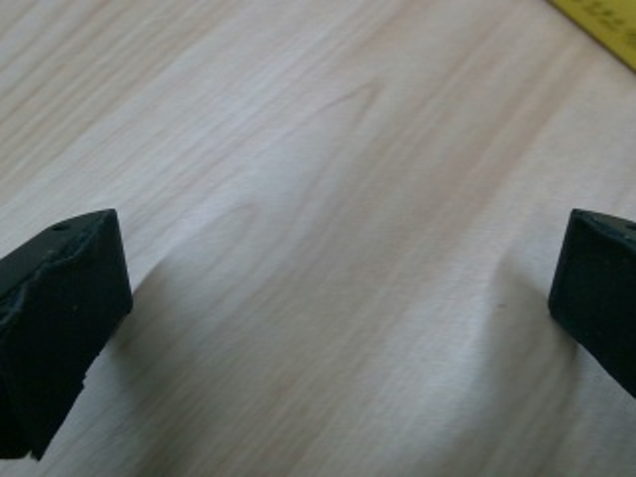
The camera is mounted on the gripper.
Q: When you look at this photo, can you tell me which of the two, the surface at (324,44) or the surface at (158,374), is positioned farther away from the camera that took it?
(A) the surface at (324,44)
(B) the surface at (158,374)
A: A
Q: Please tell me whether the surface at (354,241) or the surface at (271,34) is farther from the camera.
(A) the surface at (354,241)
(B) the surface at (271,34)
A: B
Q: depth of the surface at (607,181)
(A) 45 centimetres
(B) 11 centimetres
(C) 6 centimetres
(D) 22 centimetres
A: B
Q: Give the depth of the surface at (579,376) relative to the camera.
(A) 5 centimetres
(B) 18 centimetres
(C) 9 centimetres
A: C
